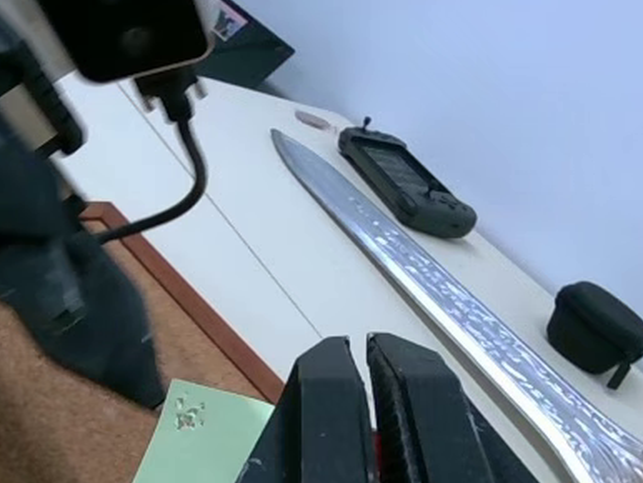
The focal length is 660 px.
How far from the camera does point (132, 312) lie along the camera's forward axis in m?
0.131

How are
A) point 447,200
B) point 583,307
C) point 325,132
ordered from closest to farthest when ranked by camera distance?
point 583,307
point 447,200
point 325,132

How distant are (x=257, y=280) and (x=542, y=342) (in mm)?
290

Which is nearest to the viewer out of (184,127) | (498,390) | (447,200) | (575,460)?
(184,127)

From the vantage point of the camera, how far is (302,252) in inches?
20.12

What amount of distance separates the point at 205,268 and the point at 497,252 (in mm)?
430

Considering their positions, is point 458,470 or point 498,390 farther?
point 498,390

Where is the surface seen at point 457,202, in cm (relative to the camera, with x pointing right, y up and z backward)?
(14.2, 4.1, -70.3)

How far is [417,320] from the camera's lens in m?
0.503

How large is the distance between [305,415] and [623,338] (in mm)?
547

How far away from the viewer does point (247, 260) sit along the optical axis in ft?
1.502

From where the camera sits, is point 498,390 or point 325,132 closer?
point 498,390

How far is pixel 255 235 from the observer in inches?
19.65

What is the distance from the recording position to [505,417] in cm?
43.7

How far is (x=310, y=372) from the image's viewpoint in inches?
3.14

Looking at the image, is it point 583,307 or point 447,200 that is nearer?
point 583,307

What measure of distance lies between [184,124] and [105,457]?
0.130 meters

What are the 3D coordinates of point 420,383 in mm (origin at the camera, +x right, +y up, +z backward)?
(12, -17, -77)

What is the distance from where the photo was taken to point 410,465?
0.067 m

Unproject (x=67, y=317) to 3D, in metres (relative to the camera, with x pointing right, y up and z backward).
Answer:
(-0.047, -0.014, -0.118)

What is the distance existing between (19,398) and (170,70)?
0.145m

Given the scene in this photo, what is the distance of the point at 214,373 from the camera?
0.321m

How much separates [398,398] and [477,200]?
2.447ft
